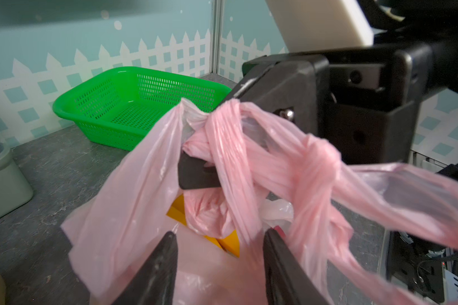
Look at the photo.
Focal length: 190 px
the bag at pixel 264,156 L-R distance from jaws:
right by 0.8 in
gripper line to the bag at pixel 264,156, vertical (wrist cam):
up by 1.8 in
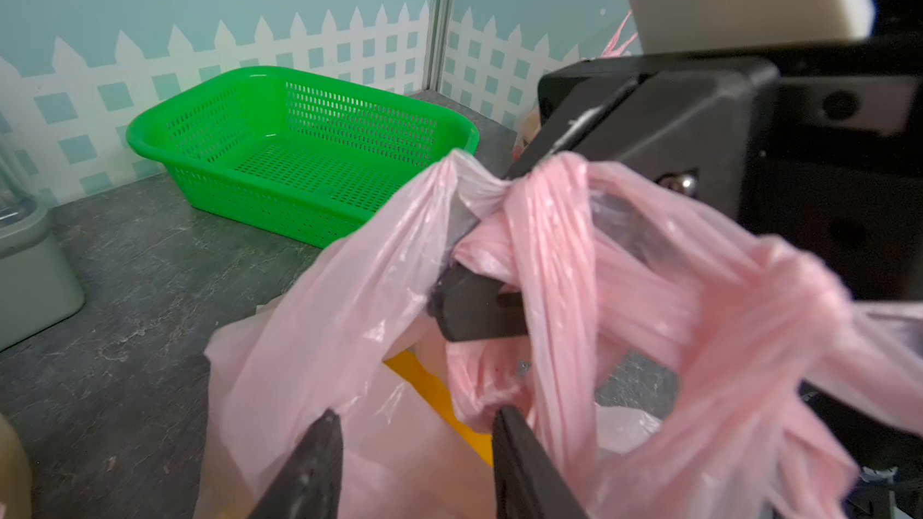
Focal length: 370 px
the bag at pixel 635,271 L-R distance from jaws:
right by 1.8 in
gripper line to the bag at pixel 635,271, vertical (wrist cam):
up by 1.9 in
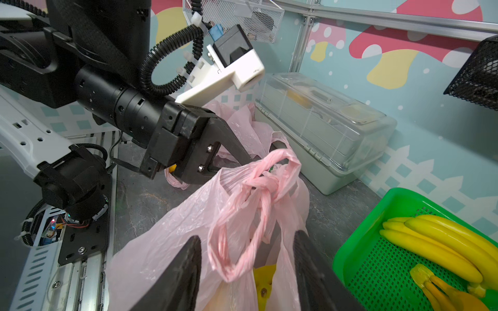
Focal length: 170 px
the green basket at pixel 372,266 L-R distance from jaws:
right by 11.1 in
gripper line to the green basket at pixel 372,266, vertical (wrist cam):
down by 11.8 in
